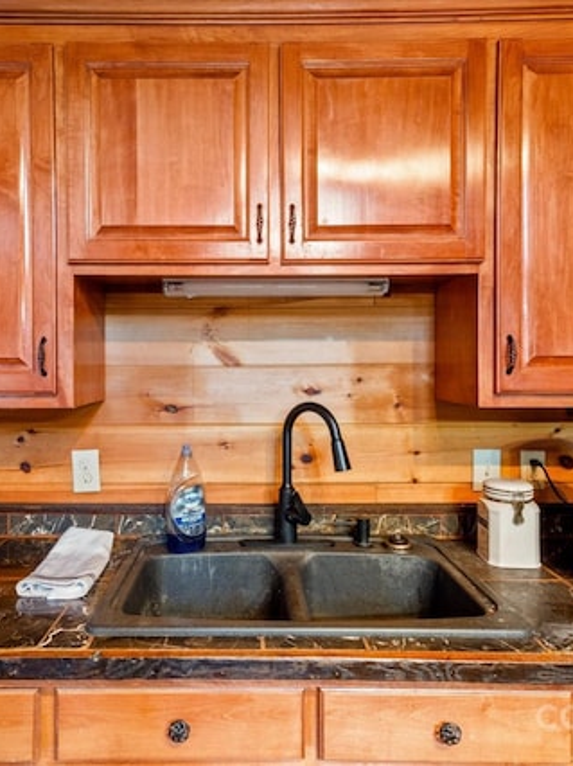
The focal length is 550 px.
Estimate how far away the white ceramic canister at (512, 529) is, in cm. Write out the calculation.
Edge pixels: (508, 479), (508, 569)
True span ≈ 22.5 cm
Span in pixels = 569 − 479 = 90 px
Distance from the camera = focal length × true span / span in pixels = 550 × 22.5 / 90 = 137.5 cm
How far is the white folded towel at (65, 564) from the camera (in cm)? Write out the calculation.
Edge pixels: (17, 595), (113, 534)
True span ≈ 26.3 cm
Span in pixels = √((113 − 17)² + (595 − 534)²) = 114 px
Distance from the camera = focal length × true span / span in pixels = 550 × 26.3 / 114 = 126.9 cm
